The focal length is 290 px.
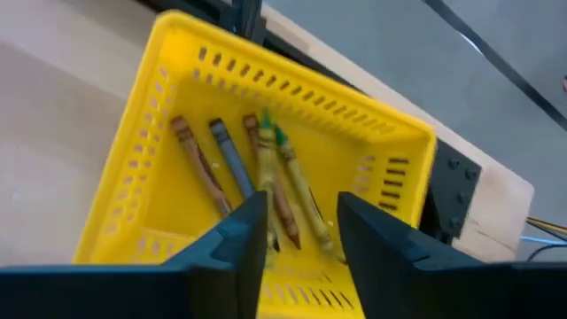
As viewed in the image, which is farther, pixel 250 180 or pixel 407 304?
pixel 250 180

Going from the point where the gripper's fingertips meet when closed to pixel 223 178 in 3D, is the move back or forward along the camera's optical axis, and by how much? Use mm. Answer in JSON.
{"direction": "forward", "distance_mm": 65}

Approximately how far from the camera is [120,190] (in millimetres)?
115

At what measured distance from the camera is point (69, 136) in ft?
0.493

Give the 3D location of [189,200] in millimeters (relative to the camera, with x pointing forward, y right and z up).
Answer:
(167, -54, -24)

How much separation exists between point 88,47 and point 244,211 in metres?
0.136

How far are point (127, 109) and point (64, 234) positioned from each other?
0.291ft

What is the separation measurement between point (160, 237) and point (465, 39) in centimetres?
168.7

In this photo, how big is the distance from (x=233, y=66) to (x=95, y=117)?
3.18 inches

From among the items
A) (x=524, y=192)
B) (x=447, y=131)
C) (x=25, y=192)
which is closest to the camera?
(x=25, y=192)

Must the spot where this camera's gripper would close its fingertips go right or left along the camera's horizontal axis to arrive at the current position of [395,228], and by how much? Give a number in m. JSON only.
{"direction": "right", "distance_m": 0.019}

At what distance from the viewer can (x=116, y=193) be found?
0.112 metres

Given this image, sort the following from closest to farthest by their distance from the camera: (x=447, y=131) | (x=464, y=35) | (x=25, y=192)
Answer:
(x=25, y=192) → (x=447, y=131) → (x=464, y=35)

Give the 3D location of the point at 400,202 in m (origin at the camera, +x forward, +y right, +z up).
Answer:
(0.168, 0.068, -0.025)

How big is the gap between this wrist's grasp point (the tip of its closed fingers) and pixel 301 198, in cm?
7.9

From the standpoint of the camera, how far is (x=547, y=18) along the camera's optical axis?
1.623 meters

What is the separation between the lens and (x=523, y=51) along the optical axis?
5.090 feet

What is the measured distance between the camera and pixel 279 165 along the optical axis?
184 mm

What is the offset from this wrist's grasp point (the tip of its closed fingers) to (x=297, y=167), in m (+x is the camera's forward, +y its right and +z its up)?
(0.076, -0.001, 0.013)

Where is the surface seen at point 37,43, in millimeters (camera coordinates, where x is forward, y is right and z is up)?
(146, -124, 58)

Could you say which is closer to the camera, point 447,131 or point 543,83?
point 447,131

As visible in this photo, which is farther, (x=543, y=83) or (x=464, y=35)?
(x=543, y=83)

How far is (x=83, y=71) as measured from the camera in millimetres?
153

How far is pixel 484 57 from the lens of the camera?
56.88 inches

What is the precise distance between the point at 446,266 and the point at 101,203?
0.112 meters

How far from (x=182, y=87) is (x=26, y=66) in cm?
7.5

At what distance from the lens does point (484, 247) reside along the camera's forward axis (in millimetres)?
253
